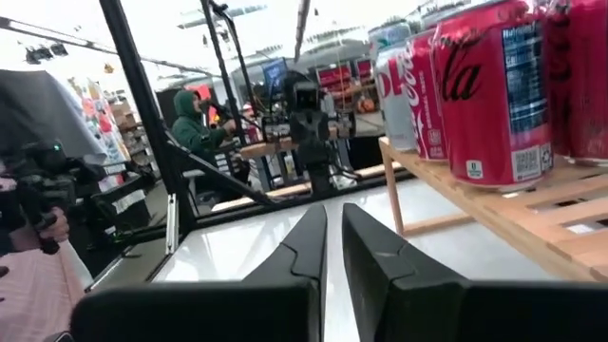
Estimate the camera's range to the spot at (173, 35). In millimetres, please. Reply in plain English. The spot at (173, 35) is at a depth of 4289 millimeters.
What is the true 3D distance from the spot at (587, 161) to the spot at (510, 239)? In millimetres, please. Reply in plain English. distance from the spot at (587, 161) to the spot at (510, 239) is roughly 98 millimeters
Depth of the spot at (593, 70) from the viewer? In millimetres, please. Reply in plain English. The spot at (593, 70) is at a depth of 189 millimeters.
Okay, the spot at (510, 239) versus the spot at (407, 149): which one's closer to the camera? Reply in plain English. Checking the spot at (510, 239) against the spot at (407, 149), the one with less depth is the spot at (510, 239).
